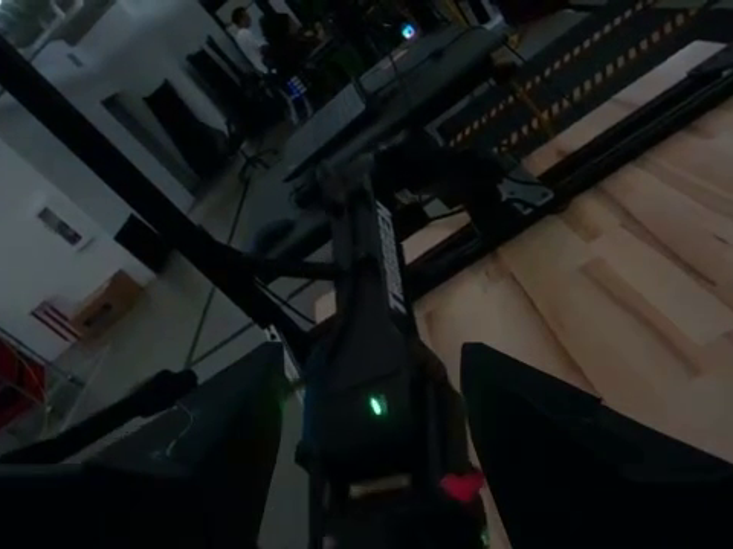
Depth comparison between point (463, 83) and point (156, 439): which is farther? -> point (463, 83)
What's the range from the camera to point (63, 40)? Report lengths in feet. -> 15.9 ft
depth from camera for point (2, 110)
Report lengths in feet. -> 14.7 ft
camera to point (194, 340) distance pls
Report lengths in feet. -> 11.6 ft
